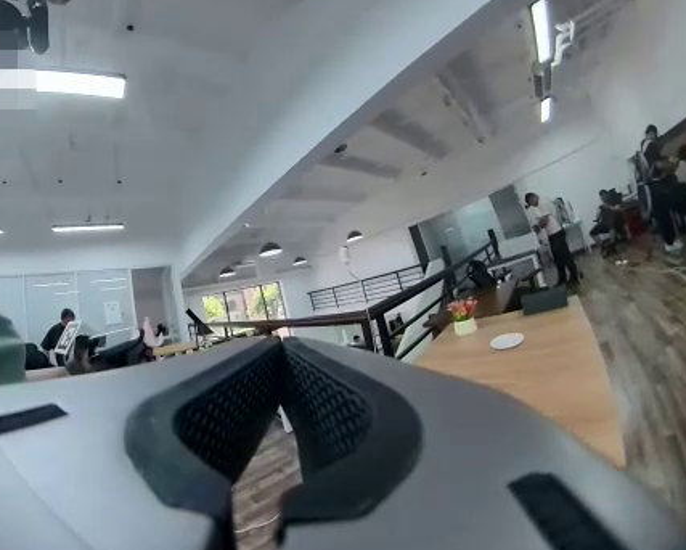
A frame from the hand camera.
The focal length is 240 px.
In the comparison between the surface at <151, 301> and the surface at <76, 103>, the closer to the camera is the surface at <76, 103>.
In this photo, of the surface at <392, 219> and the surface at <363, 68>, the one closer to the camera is the surface at <363, 68>.
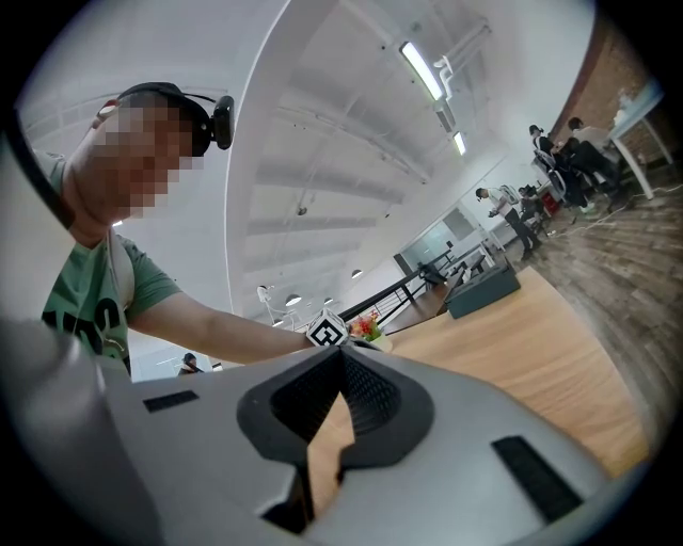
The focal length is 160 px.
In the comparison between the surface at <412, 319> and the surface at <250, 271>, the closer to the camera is the surface at <412, 319>.
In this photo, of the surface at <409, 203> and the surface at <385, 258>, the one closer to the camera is the surface at <409, 203>.
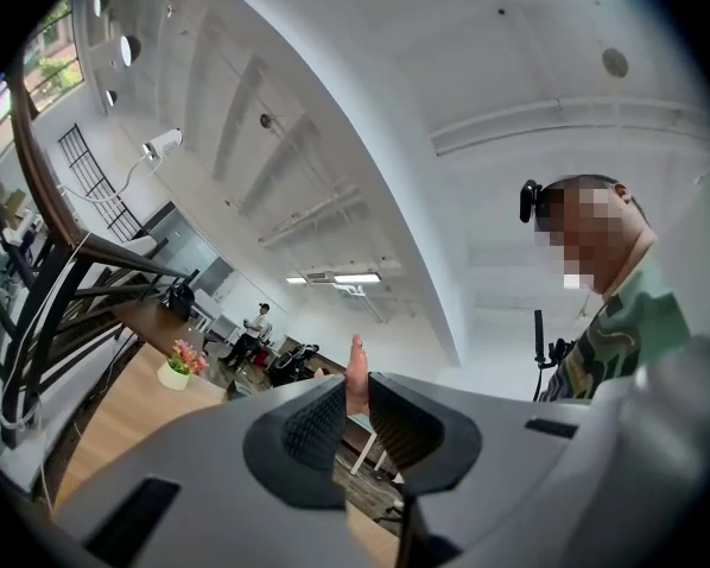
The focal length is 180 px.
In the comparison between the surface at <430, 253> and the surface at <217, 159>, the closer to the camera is the surface at <430, 253>.
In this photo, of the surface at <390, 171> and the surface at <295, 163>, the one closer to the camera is the surface at <390, 171>.
